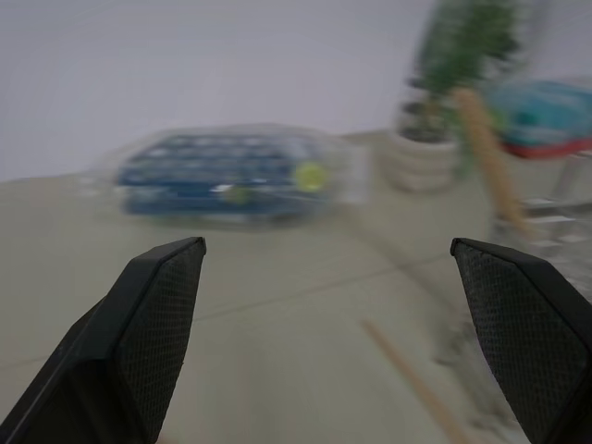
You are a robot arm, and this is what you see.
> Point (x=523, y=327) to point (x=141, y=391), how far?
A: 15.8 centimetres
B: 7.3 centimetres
B
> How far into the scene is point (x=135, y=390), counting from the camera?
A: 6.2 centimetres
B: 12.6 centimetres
A
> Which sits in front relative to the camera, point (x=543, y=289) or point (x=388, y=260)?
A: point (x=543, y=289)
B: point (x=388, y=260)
A
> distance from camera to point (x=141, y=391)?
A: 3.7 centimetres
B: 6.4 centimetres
B
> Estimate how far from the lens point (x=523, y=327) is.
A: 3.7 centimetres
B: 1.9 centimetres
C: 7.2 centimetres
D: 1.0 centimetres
C
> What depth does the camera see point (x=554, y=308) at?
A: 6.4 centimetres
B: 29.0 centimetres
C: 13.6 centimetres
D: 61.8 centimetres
A
